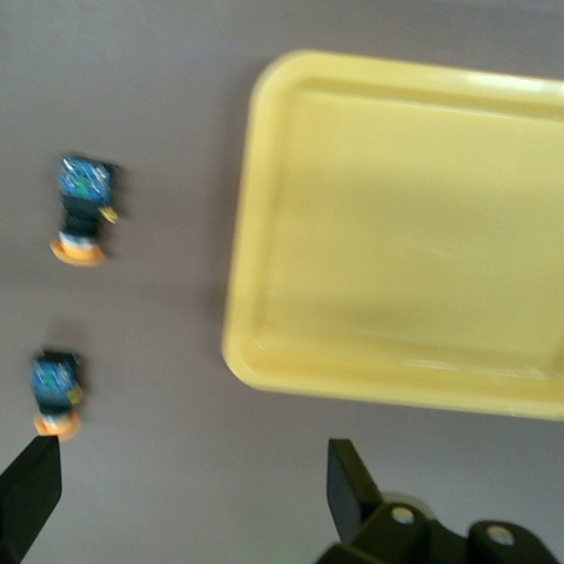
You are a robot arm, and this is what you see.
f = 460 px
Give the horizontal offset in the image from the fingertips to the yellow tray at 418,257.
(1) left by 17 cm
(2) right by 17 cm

2

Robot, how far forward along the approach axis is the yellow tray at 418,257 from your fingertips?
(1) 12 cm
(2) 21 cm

2

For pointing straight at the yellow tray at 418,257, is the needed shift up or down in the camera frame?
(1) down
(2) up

2

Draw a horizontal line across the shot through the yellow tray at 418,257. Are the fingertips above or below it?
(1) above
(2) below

2

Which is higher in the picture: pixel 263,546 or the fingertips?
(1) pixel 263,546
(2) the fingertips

2

